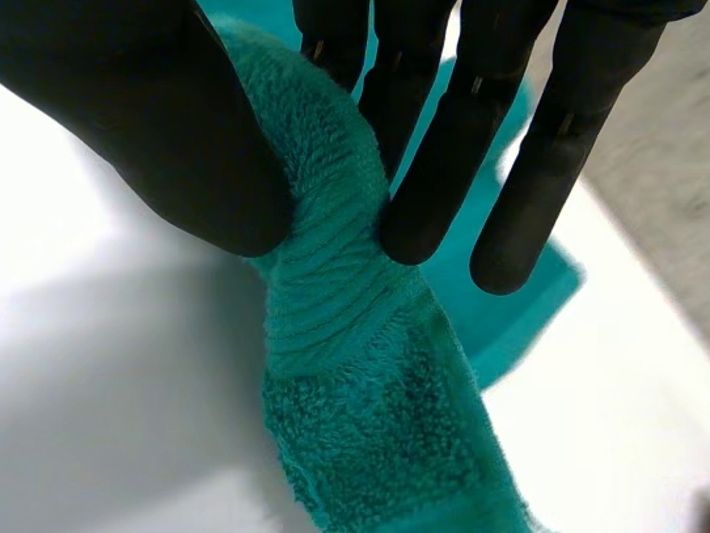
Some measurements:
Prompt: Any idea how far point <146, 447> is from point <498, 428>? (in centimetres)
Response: I get 17.1 cm.

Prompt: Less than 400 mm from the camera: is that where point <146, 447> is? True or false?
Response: true

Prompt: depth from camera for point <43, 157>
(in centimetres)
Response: Depth: 17.8 cm.

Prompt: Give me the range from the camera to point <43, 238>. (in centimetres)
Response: It's 16.3 cm away.

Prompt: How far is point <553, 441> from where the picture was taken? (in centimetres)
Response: The depth is 27.7 cm.

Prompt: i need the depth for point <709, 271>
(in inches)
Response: Looks like 21.9 in.

